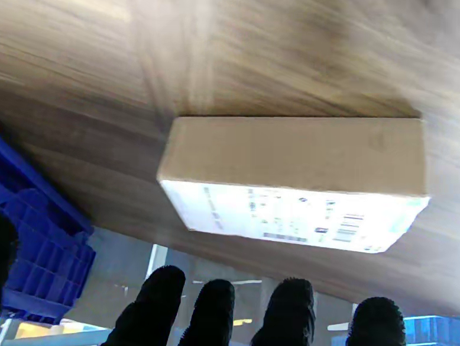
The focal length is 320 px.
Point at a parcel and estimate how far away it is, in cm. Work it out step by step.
Pixel: (292, 181)
Endpoints: (159, 183), (426, 186)
Size in the image = √((426 − 159)² + (186 − 183)²) = 267 px
True size ≈ 12.9 cm
Depth = focal length × true size ÷ size in the image = 320 × 12.9 ÷ 267 = 15.5 cm
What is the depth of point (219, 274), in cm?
52.7
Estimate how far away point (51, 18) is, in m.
0.155
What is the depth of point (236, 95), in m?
0.173
